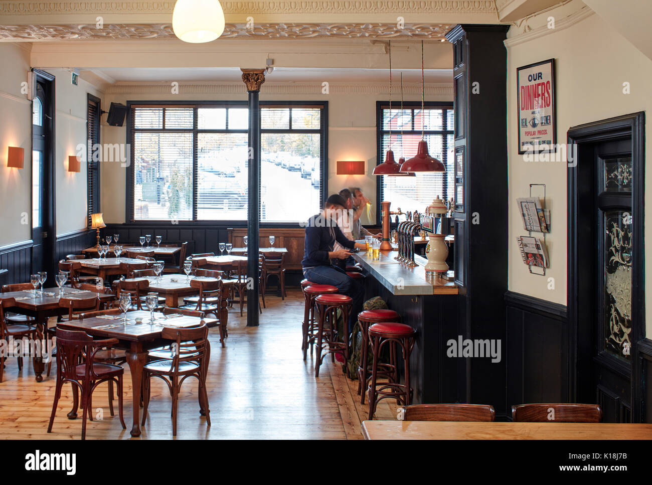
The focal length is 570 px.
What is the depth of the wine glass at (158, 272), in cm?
701.6
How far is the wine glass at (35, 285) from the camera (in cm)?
589.8
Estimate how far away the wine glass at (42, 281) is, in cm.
598.4
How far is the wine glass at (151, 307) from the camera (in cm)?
470.7
